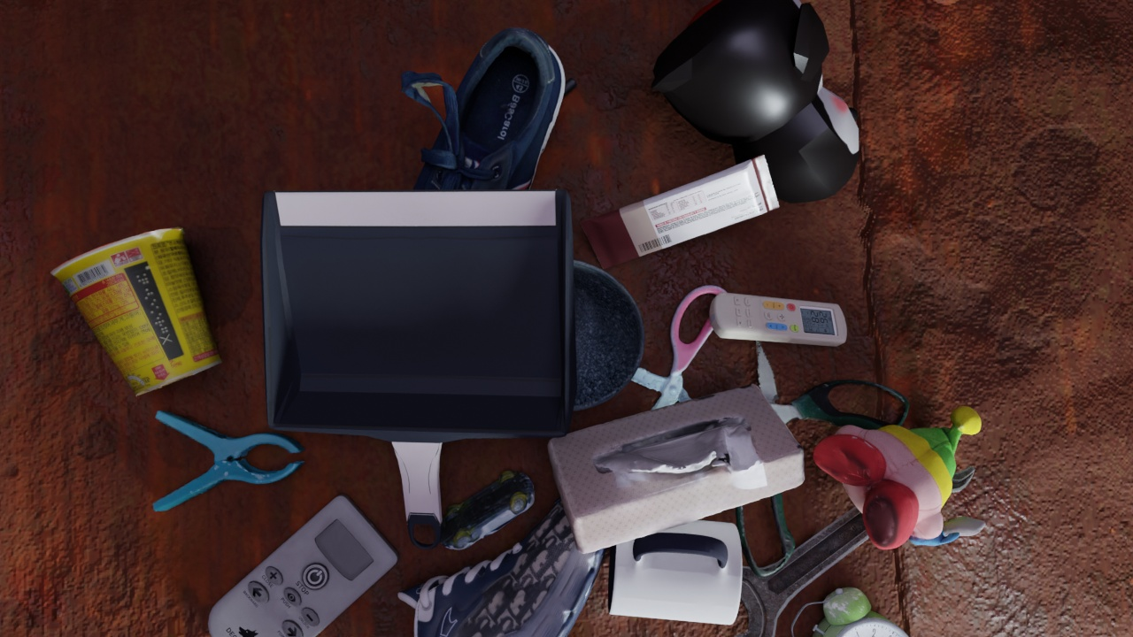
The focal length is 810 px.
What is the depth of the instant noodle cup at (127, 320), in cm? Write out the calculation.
Edges: (113, 242), (165, 386)
Actual size across the line of sight ≈ 12.1 cm
Apparent size = √((165 - 113)² + (386 - 242)²) = 153 px
Depth = focal length × actual size / apparent size = 810 × 12.1 / 153 = 64.1 cm
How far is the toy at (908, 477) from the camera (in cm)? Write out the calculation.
Edges: (813, 450), (983, 524)
Actual size across the line of sight ≈ 15.0 cm
Apparent size = √((983 - 813)² + (524 - 450)²) = 185 px
Depth = focal length × actual size / apparent size = 810 × 15.0 / 185 = 65.7 cm
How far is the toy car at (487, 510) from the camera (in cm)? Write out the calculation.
Edges: (441, 541), (532, 481)
Actual size across the line of sight ≈ 9.0 cm
Apparent size = √((532 - 441)² + (541 - 481)²) = 109 px
Depth = focal length × actual size / apparent size = 810 × 9.0 / 109 = 66.9 cm
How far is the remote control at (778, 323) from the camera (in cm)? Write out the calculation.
Edges: (709, 314), (846, 324)
Actual size across the line of sight ≈ 11.9 cm
Apparent size = √((846 - 709)² + (324 - 314)²) = 137 px
Depth = focal length × actual size / apparent size = 810 × 11.9 / 137 = 70.4 cm
